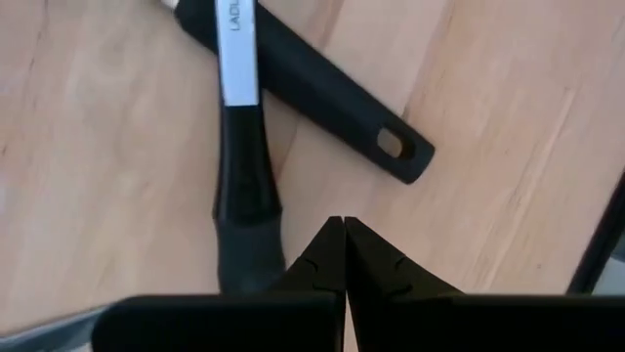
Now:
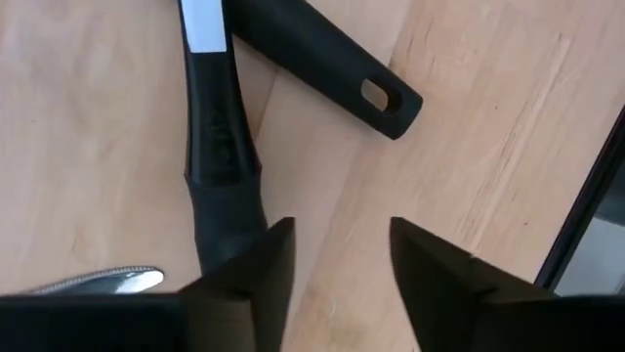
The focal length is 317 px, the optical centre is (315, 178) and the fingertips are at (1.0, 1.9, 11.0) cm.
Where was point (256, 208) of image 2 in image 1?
[277, 247]
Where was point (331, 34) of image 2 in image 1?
[350, 87]
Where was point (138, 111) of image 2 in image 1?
[172, 154]
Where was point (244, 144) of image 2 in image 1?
[268, 187]
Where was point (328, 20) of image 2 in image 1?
[347, 73]
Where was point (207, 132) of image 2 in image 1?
[235, 177]
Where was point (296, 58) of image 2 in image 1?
[318, 108]
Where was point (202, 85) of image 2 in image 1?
[234, 134]
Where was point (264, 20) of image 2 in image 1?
[290, 75]
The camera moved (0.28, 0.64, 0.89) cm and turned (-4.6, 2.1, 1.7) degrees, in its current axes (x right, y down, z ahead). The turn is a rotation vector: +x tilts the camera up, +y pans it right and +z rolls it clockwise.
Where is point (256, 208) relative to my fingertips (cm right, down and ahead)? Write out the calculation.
Match in image 1: (277, 247)
Lens distortion: small
Corrected for the turn = (277, 247) rotated by (4.6, -2.1, -1.7) degrees = (267, 222)
Parallax in y = 222 - 208 = 14 px
Pixels from centre = 222 - 178 = 44 px
Depth = (focal length * move down - pixels from centre * move ahead) / parallax = (317 * 0.64 - 44 * 0.89) / 14 = (202.88 - 39.16) / 14 = 163.72 / 14 = 11.7 cm
Right of the camera = (x - centre x) * depth / focal length = (256 - 315) * 11.7 / 317 = -2.2 cm
Down from the camera = (y - centre y) * depth / focal length = (208 - 178) * 11.7 / 317 = 1.1 cm
From the fingertips = (right, down, depth) - fingertips = (-2.2, 1.1, 11.7) - (1.0, 1.9, 11.0) = (-3.2, -0.8, 0.7) cm
Between the fingers? maybe
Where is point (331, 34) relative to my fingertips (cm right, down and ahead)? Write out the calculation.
Match in image 1: (350, 87)
Lens distortion: small
Corrected for the turn = (350, 87) rotated by (4.6, -2.1, -1.7) degrees = (336, 58)
Parallax in y = 58 - 34 = 24 px
Pixels from centre = 58 - 178 = -120 px
Depth = (focal length * move down - pixels from centre * move ahead) / parallax = (317 * 0.64 - (-120) * 0.89) / 24 = (202.88 - (-106.8)) / 24 = 309.68 / 24 = 12.9 cm
Right of the camera = (x - centre x) * depth / focal length = (331 - 315) * 12.9 / 317 = 0.7 cm
Down from the camera = (y - centre y) * depth / focal length = (34 - 178) * 12.9 / 317 = -5.9 cm
From the fingertips = (right, down, depth) - fingertips = (0.7, -5.9, 12.9) - (1.0, 1.9, 11.0) = (-0.3, -7.8, 1.9) cm
Between the fingers? no
